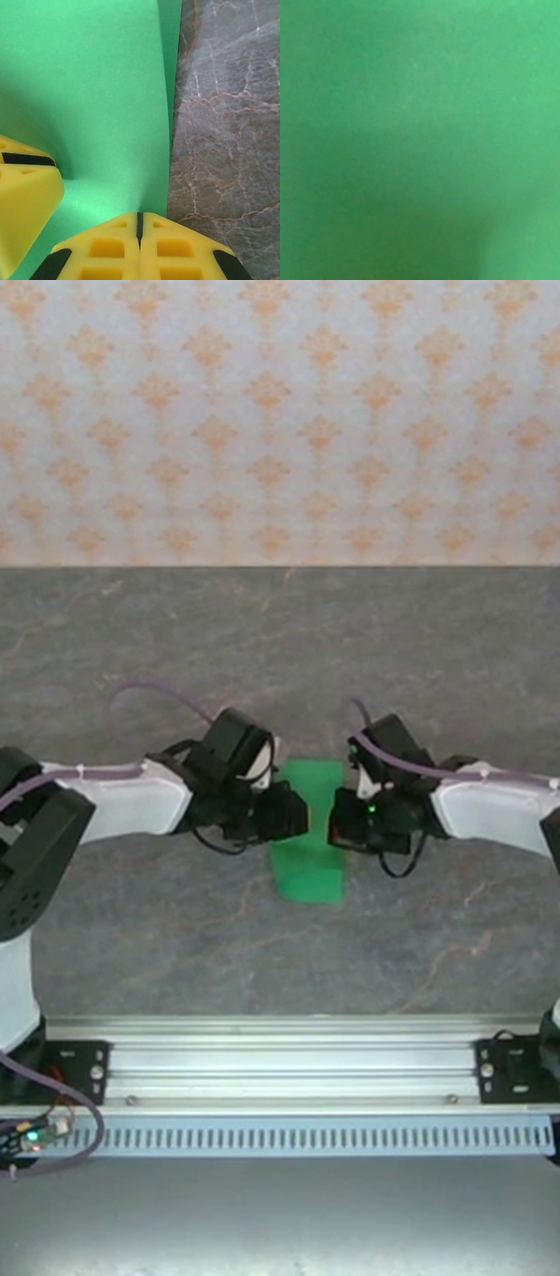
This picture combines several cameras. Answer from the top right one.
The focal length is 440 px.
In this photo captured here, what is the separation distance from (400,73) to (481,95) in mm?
17

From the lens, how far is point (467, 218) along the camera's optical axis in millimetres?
86

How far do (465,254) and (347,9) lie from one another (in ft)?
0.166

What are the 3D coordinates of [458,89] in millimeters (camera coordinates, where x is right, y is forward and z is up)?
(7, 81, 9)

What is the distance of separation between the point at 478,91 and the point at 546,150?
0.022 m

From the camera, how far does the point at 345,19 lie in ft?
0.229

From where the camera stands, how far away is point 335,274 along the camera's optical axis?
0.074m

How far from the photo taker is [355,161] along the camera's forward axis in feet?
0.241

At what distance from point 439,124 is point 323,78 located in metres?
0.022

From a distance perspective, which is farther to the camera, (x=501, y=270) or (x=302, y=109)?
(x=501, y=270)

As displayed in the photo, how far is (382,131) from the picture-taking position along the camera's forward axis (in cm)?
7.5

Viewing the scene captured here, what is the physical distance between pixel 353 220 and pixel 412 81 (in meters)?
0.026

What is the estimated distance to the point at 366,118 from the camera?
7.3 centimetres

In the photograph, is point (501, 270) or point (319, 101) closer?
point (319, 101)

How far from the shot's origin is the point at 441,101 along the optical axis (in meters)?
0.079

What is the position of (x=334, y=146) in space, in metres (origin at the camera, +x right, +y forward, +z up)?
(-0.013, 0.071, -0.001)

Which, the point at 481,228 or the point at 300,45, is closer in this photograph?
the point at 300,45

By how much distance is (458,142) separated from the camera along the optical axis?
8.2 cm

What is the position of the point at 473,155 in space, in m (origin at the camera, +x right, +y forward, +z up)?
(0.010, 0.084, -0.003)

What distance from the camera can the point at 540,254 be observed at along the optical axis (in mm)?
97

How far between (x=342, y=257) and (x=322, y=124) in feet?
0.075
